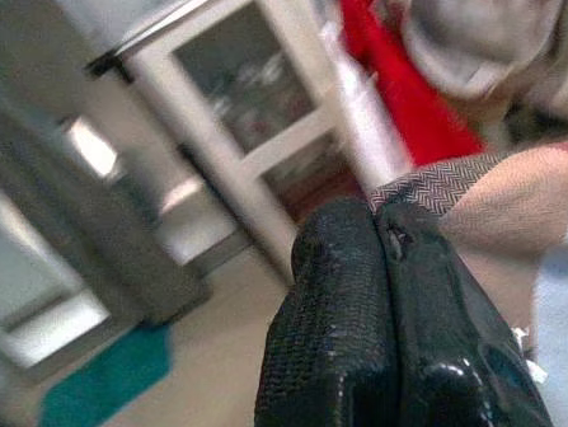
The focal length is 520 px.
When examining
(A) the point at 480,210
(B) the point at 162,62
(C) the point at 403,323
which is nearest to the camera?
(C) the point at 403,323

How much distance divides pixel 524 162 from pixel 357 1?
1.982 feet

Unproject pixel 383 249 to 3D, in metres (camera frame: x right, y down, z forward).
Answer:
(0.015, 0.006, 0.078)

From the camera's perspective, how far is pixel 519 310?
9.7 cm

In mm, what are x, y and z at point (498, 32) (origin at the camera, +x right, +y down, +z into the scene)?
(346, -292, 789)

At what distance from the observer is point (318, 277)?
0.068 meters

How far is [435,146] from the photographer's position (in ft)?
2.104

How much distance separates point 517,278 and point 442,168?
0.086ft

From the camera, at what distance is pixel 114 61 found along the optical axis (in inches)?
27.65

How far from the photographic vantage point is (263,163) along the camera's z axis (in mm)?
1182

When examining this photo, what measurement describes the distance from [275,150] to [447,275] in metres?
1.118

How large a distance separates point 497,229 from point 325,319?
49 mm

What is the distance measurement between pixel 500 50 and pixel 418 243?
85.3 centimetres

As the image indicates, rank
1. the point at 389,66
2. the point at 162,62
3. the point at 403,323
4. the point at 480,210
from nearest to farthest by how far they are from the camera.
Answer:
the point at 403,323 < the point at 480,210 < the point at 389,66 < the point at 162,62

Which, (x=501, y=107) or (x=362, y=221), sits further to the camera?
(x=501, y=107)

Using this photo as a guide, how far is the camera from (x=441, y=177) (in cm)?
9.7

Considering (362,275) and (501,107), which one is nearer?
(362,275)

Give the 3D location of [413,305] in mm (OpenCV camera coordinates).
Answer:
(16, 12, 65)

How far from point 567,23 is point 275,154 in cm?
65.9

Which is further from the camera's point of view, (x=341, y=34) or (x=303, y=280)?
(x=341, y=34)

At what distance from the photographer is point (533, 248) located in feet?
0.311

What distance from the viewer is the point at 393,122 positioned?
65.4cm

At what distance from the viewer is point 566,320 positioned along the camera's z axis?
3.68 inches
